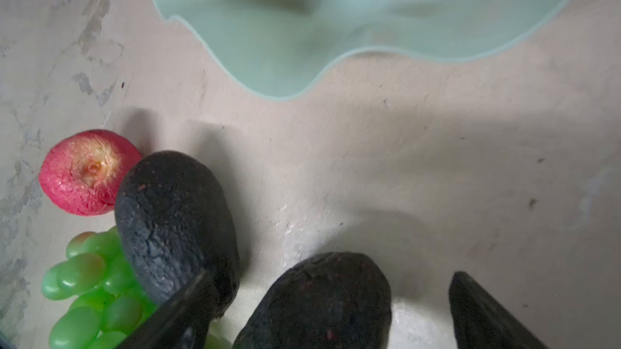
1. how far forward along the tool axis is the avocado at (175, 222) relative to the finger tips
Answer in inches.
About 1.6 in, forward only.
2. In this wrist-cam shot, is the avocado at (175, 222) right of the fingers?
nope
